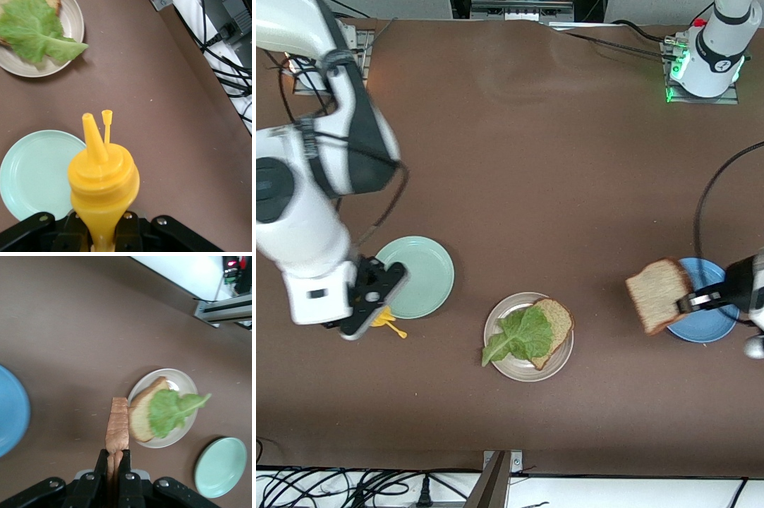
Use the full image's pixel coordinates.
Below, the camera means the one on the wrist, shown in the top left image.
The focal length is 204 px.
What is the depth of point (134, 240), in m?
0.098
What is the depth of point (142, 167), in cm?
43.8
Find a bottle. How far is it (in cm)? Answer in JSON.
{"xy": [103, 181], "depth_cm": 10.4}
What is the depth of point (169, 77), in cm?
44.1
